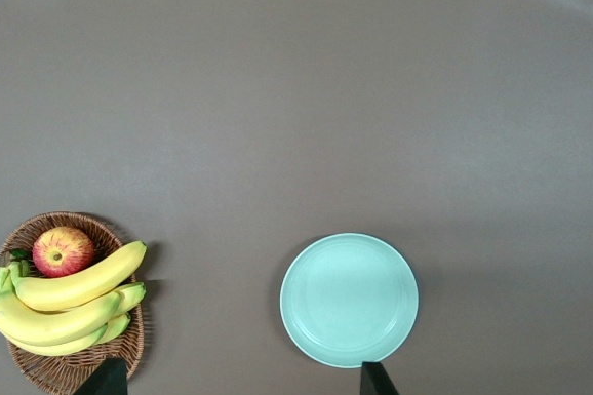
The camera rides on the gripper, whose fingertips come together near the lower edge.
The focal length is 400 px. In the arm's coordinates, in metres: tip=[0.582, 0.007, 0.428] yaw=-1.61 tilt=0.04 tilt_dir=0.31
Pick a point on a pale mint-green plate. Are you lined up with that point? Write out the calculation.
Pale mint-green plate: at (350, 298)
Spot straight below the gripper: (267, 261)
Error right in the image: about 0.121 m
Error up in the image: about -0.057 m
Image right, in the arm's axes = (cos(yaw), sin(yaw)) = (cos(-1.61), sin(-1.61)) = (-0.039, -0.999)
Image up, in the arm's axes = (-sin(yaw), cos(yaw)) = (0.999, -0.039)
Move = error right * image right + error up * image up = 0.121 * (-0.039, -0.999) + (-0.057) * (0.999, -0.039) = (-0.062, -0.119) m
Goal = tip + move = (0.582, 0.007) + (-0.062, -0.119) = (0.520, -0.112) m
Length of the move = sqrt((-0.062)^2 + (-0.119)^2) = 0.134 m
Lined up (within 0.02 m)? 0.134 >= 0.02, so no
